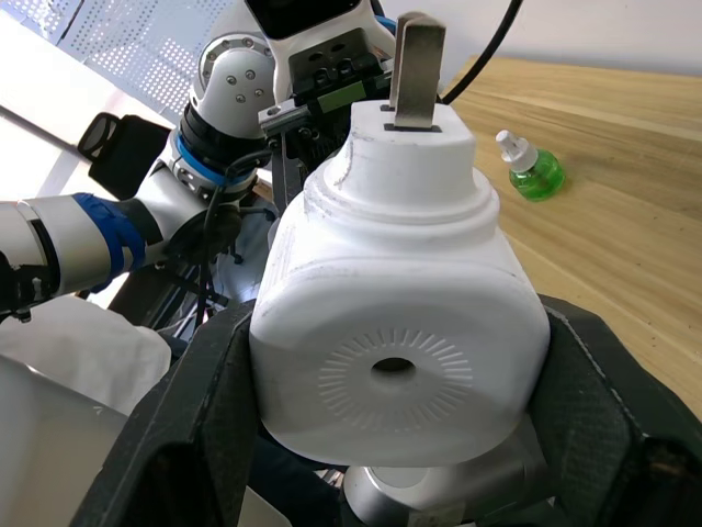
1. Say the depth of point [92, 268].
0.279 metres.
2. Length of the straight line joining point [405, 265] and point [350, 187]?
0.017 metres.
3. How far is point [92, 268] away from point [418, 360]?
0.270 metres.
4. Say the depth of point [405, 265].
0.070 metres.
